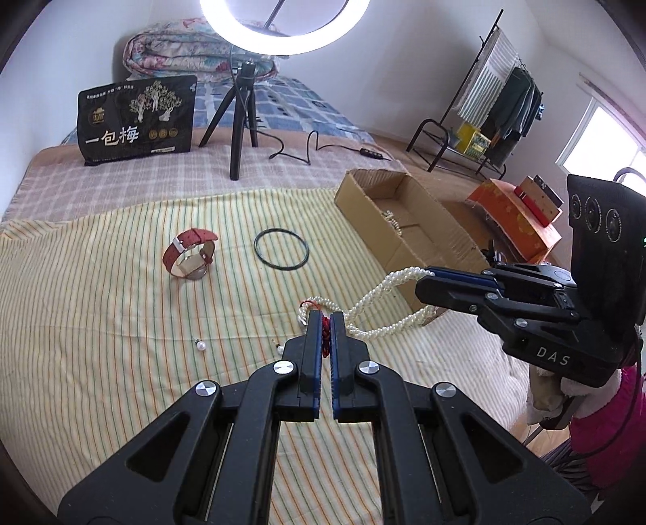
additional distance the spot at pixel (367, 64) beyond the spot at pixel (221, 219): 1079 mm.
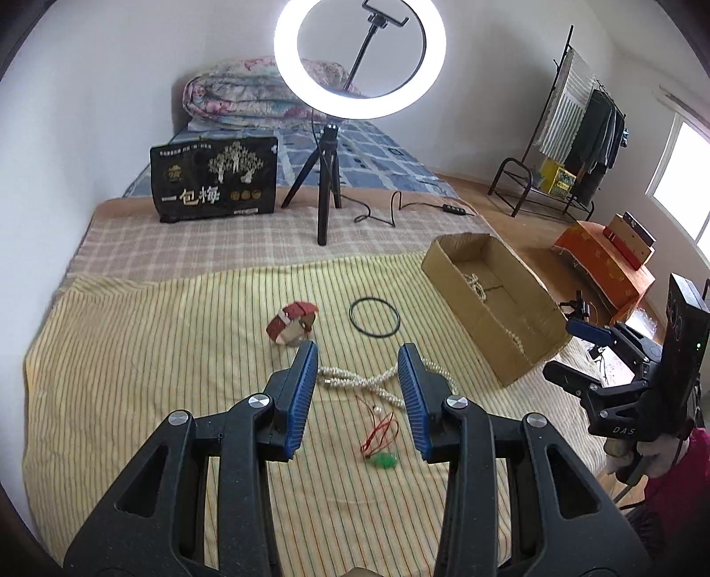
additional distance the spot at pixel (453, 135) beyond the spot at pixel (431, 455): 1649 mm.
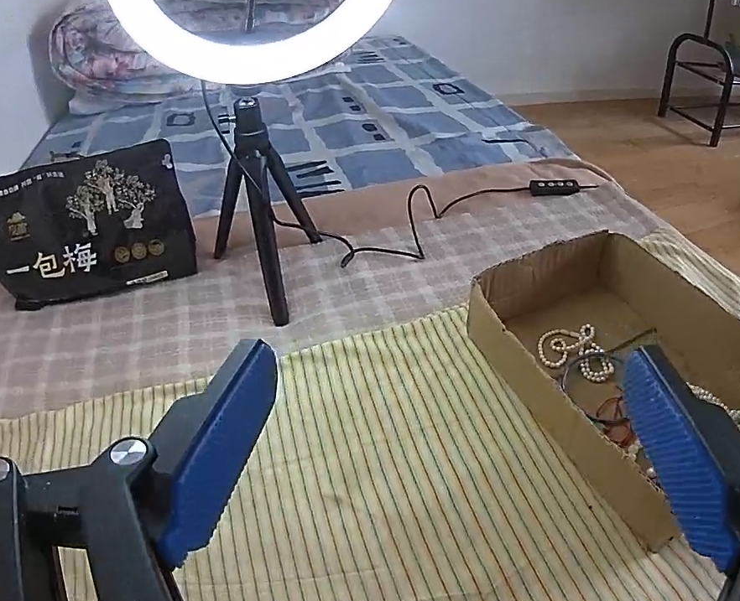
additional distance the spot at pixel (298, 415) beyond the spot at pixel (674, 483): 306 mm.
